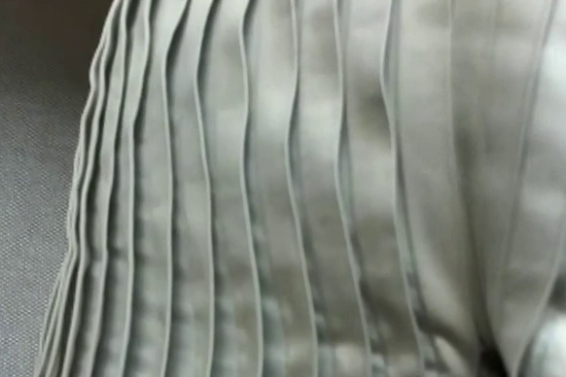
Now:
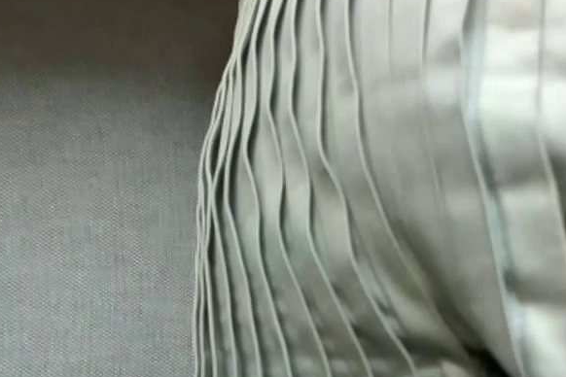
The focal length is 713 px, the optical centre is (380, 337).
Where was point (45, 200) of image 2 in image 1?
out of view
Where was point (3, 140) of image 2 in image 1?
out of view
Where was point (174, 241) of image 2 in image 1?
[4, 259]
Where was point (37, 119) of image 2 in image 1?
out of view
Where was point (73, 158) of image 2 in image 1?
out of view
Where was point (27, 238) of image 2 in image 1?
out of view
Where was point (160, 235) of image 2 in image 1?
out of view
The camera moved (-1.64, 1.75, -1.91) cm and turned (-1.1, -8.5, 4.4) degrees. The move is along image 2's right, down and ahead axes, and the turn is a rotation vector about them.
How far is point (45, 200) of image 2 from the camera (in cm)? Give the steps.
In image 1: out of view, so can't triangulate
Estimated depth ≈ 32.3 cm
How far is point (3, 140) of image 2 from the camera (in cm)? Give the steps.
In image 1: out of view, so can't triangulate
Estimated depth ≈ 32.0 cm
